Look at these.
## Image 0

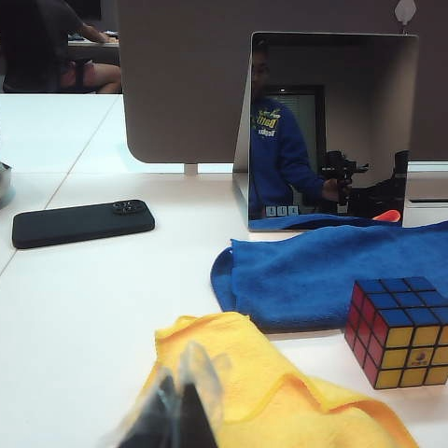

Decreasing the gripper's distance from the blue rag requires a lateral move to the right.
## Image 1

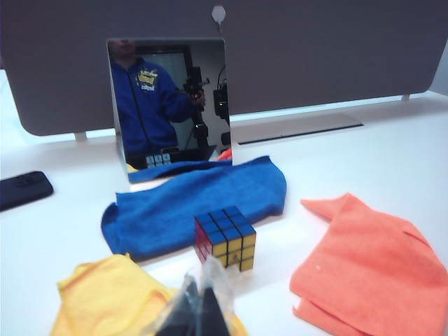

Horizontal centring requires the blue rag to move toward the right.
